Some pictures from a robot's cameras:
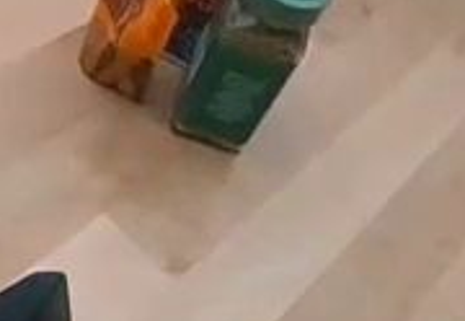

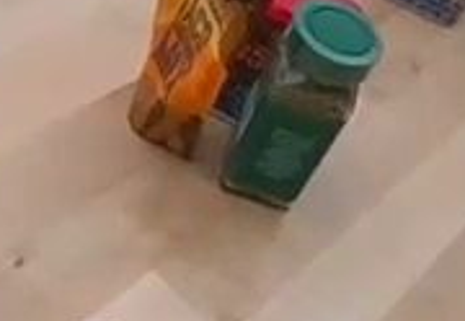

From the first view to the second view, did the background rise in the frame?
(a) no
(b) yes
(a) no
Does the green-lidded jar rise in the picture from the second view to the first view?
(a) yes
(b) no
(a) yes
